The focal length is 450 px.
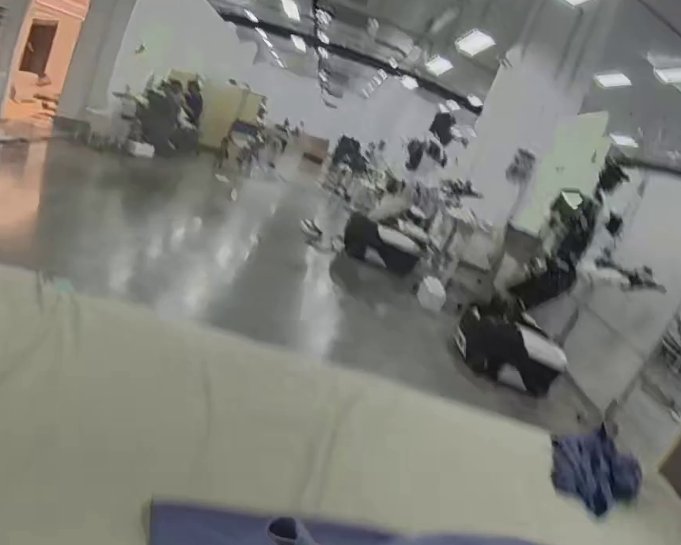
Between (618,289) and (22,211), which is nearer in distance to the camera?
(22,211)

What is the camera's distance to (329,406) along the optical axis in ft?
2.556

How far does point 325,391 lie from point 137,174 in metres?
4.502

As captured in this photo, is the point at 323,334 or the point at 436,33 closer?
the point at 323,334

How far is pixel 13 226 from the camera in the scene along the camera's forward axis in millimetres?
2149

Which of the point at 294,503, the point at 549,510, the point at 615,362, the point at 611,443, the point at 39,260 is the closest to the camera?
the point at 294,503

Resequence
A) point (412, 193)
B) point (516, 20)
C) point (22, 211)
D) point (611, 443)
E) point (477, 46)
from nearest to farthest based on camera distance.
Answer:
point (611, 443), point (22, 211), point (412, 193), point (516, 20), point (477, 46)

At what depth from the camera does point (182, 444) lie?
54.0 centimetres

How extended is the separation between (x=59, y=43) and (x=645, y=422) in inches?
359.83

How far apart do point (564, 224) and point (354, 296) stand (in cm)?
147.2

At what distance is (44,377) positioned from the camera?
55.0 centimetres

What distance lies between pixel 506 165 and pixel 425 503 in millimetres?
6047

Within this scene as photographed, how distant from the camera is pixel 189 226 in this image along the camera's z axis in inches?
130.74

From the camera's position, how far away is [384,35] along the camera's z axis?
23.751 feet

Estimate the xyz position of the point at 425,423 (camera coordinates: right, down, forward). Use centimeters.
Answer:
(17.3, 29.7, 85.3)

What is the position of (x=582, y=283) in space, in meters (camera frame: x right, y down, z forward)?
(2.042, 0.011, 3.487)

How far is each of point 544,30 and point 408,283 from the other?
448.7 centimetres

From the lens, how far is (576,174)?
11.634 feet

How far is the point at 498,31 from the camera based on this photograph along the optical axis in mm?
6776

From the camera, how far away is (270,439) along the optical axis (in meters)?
0.625

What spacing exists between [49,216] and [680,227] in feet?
13.659

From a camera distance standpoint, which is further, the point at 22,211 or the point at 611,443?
the point at 22,211

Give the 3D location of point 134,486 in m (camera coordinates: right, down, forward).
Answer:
(-0.241, 0.240, 0.440)
